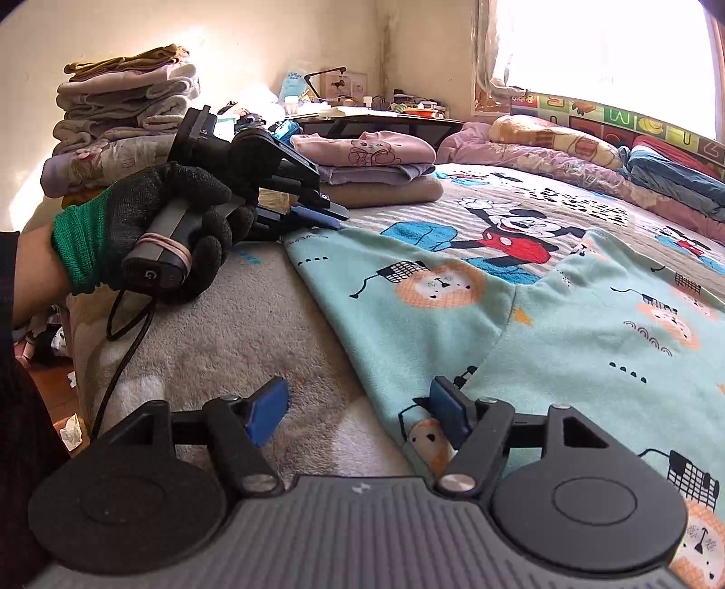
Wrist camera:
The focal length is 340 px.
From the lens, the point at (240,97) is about 1.276 m away.
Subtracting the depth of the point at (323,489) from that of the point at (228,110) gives 1.209 m.
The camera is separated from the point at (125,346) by 0.188 m.
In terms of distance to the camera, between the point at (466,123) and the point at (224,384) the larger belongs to the point at (466,123).
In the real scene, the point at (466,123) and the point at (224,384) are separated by 1.917 m, point to point.
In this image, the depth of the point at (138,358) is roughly 0.179 m.
